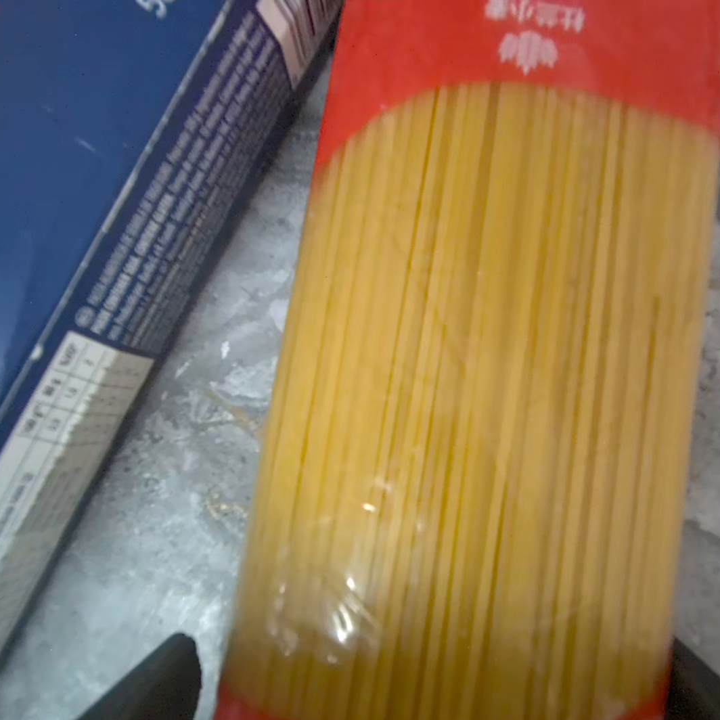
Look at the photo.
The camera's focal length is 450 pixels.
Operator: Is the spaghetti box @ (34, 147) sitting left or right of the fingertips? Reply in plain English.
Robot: left
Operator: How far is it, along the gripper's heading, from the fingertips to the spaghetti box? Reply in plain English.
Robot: The spaghetti box is 0.028 meters ahead.
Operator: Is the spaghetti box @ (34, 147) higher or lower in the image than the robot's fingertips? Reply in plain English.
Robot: In the image, the spaghetti box @ (34, 147) appears higher than the robot's fingertips.
